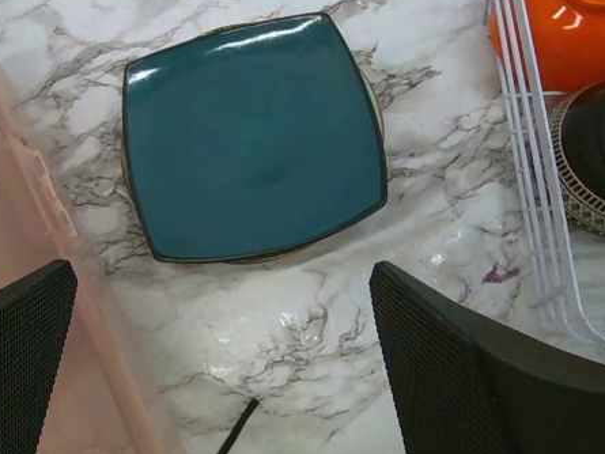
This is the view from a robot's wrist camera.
Prompt: Measured against the rack at (601,291), does the teal rounded-square glazed plate at (254,152) sit left or right in the frame?
[a] left
[b] right
Response: a

Prompt: Up or down in the image: which way must the teal rounded-square glazed plate at (254,152) move to reach the rack at (601,291)?
[a] down
[b] up
Response: a

